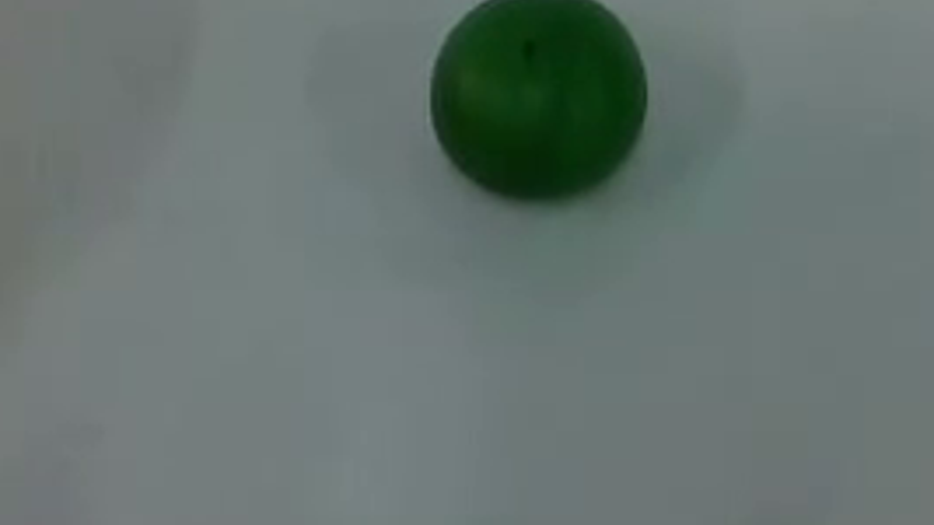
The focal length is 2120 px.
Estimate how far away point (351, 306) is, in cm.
44.1
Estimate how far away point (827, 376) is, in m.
0.429
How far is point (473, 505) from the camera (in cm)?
42.0
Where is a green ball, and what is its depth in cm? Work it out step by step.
Location: (536, 92)
Endpoints: (432, 94), (645, 94)
Apparent size = 645 - 432 = 213 px
Real size ≈ 4.3 cm
Depth = focal length × real size / apparent size = 2120 × 4.3 / 213 = 42.8 cm
